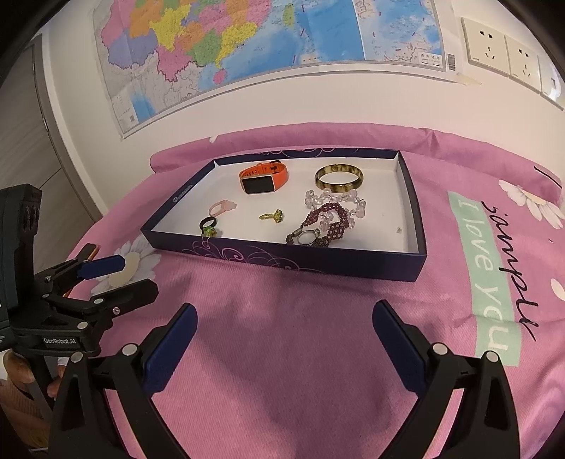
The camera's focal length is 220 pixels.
1. Could you check which is nearer to the camera, the orange watch at x=263, y=178 or the dark blue tray at x=290, y=260?
The dark blue tray
2. How far is the spot at pixel x=242, y=391 from where the picture was taken?
Approx. 11.4 cm
3. How far away from the viewer does the spot at pixel x=289, y=337 sit?
Approx. 13.7 cm
4. Is the spot at pixel x=399, y=334 nearer to the camera than the spot at pixel x=369, y=346, or the other way round?
The spot at pixel x=399, y=334
5. Compare the depth of the spot at pixel x=285, y=335 and the spot at pixel x=338, y=280; which is closer to the camera?
The spot at pixel x=285, y=335
6. How far back from the lens is the spot at pixel x=423, y=118?
Approx. 25.4 cm
